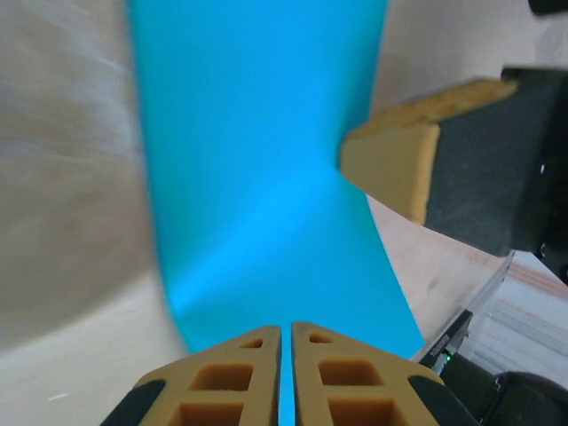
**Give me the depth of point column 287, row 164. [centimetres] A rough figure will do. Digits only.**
12

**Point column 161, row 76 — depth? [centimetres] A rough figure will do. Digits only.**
8

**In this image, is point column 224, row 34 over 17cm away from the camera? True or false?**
False.

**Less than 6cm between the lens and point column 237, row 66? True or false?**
False.

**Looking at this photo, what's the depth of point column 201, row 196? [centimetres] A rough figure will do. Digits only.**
10

